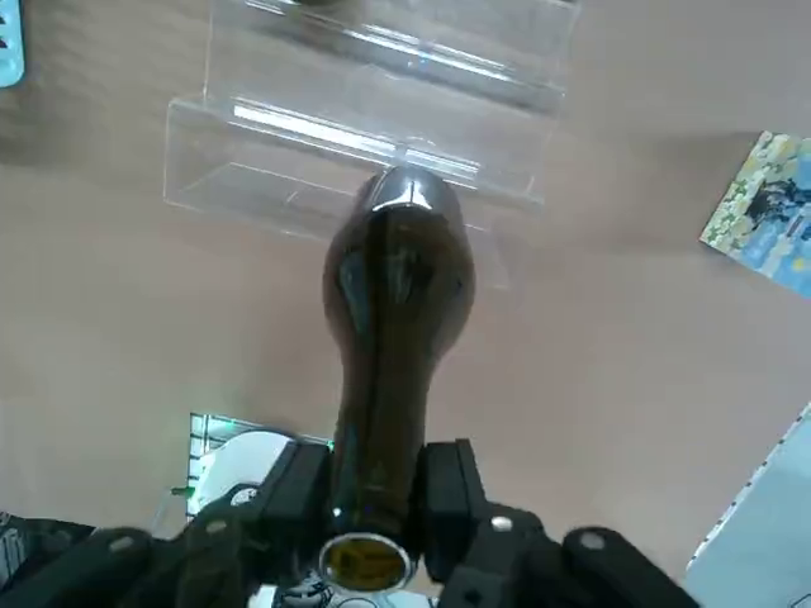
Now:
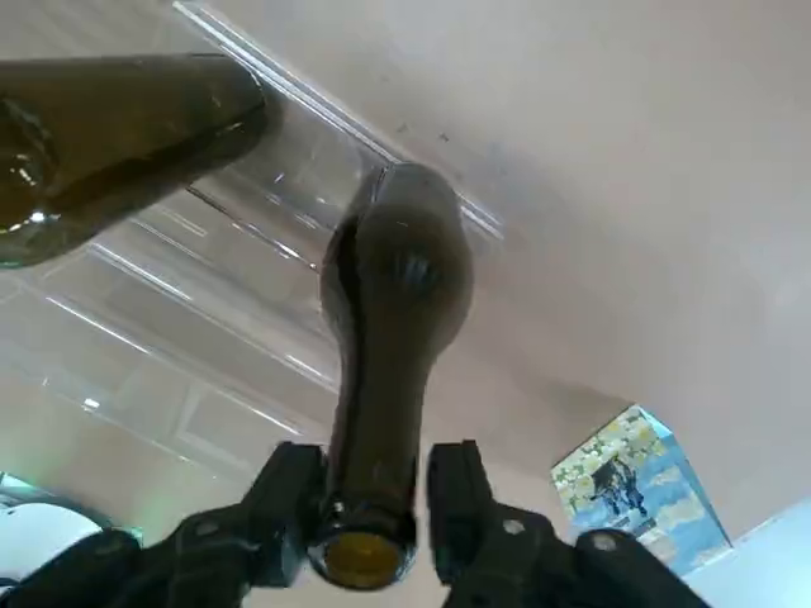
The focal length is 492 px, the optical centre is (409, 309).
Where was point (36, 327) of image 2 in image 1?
[204, 256]
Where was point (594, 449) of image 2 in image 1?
[737, 192]
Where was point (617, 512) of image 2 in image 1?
[787, 219]
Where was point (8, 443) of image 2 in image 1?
[206, 385]
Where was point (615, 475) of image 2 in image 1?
[770, 196]
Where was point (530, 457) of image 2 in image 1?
[674, 232]
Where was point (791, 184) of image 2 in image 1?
out of view
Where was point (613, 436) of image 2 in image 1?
[753, 170]
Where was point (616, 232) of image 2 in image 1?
out of view
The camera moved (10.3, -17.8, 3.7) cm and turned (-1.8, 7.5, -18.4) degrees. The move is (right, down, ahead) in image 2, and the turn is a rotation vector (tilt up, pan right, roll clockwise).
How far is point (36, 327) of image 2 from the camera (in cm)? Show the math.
Match in image 1: (204, 256)
Lens distortion: small
Corrected for the turn = (204, 256) rotated by (1.8, -7.5, 18.4) degrees = (156, 159)
Parallax in y = 159 - 327 = -168 px
Pixels from centre = 159 - 309 = -150 px
Depth = (focal length · move down - pixels from centre · move ahead) / parallax = (492 · (-17.8) - (-150) · 3.7) / (-168) = (-8757.6 - (-555)) / (-168) = -8202.6 / (-168) = 48.8 cm
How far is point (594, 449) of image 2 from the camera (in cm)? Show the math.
Match in image 1: (737, 192)
Lens distortion: small
Corrected for the turn = (737, 192) rotated by (1.8, -7.5, 18.4) degrees = (673, 278)
Parallax in y = 278 - 449 = -171 px
Pixels from centre = 278 - 309 = -31 px
Depth = (focal length · move down - pixels from centre · move ahead) / parallax = (492 · (-17.8) - (-31) · 3.7) / (-171) = (-8757.6 - (-114.7)) / (-171) = -8642.9 / (-171) = 50.5 cm
